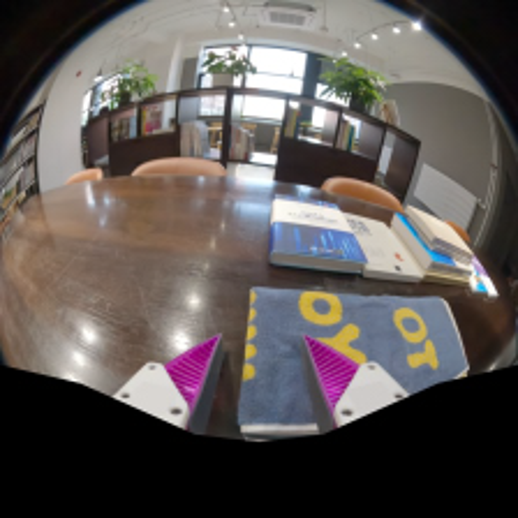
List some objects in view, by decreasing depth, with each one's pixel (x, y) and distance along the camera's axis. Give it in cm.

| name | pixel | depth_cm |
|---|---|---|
| orange chair | [357, 188] | 66.7 |
| orange chair | [181, 165] | 64.6 |
| cream book | [387, 257] | 32.4 |
| blue and white book | [304, 234] | 32.2 |

